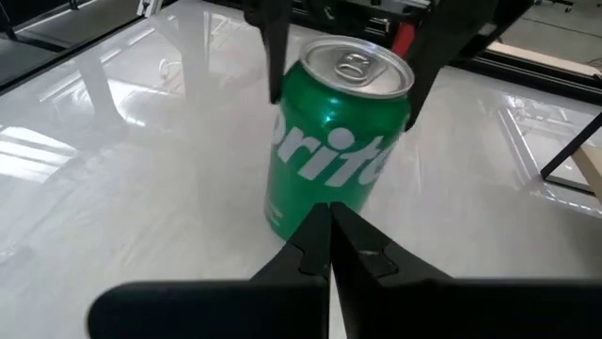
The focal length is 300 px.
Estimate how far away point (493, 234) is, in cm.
24.8
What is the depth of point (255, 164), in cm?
26.1
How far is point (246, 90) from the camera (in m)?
0.339
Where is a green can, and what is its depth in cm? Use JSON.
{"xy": [343, 114], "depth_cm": 12.6}
